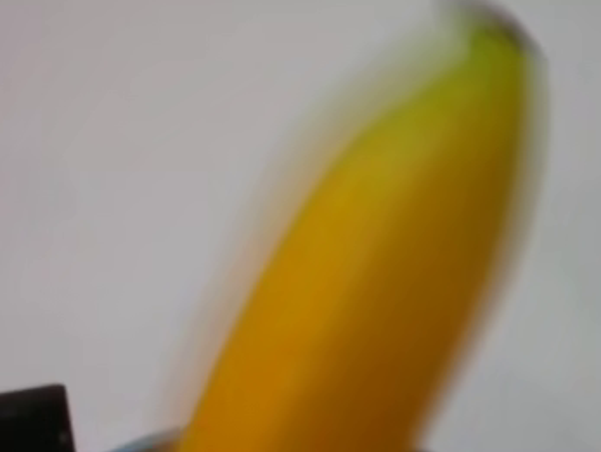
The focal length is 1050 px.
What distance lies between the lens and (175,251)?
0.42 metres

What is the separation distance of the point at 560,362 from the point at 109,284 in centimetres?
18.8

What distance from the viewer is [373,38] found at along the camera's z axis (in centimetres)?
45.9

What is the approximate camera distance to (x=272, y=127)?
0.45 m

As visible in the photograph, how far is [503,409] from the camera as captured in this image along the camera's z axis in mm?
313

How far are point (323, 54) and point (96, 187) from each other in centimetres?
11.5

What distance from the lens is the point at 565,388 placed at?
1.011 feet

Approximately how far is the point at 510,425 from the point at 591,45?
0.17m

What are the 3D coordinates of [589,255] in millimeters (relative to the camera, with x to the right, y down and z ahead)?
(95, 10, 338)

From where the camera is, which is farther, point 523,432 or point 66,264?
point 66,264

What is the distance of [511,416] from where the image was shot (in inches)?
12.21

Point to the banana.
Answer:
[338, 393]

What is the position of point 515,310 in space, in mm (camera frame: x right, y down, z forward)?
(70, 28, 336)

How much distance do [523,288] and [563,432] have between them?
2.28 inches

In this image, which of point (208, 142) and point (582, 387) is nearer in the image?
point (582, 387)

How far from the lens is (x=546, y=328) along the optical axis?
32.6 cm

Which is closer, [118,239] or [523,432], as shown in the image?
[523,432]

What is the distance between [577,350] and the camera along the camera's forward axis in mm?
315
